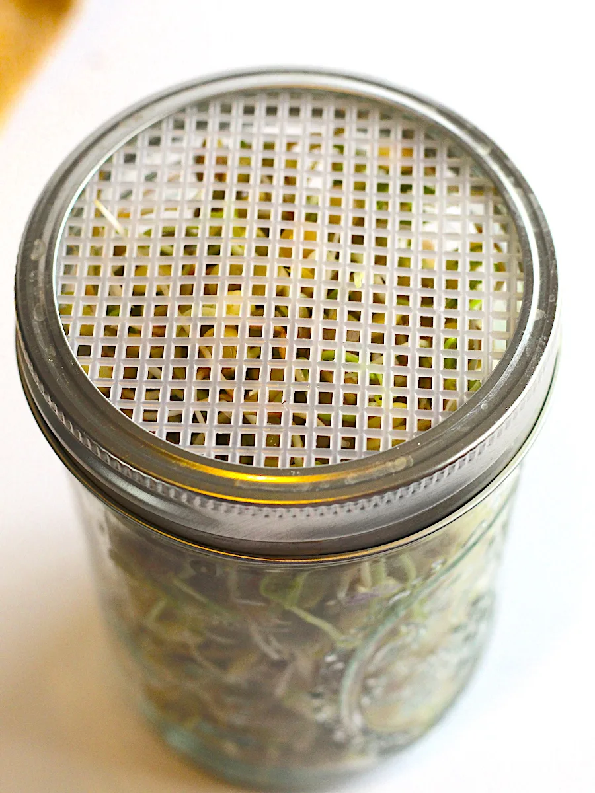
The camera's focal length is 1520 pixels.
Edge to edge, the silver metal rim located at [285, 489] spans 8.9 cm.
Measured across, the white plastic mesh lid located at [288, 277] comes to 8.4 cm.
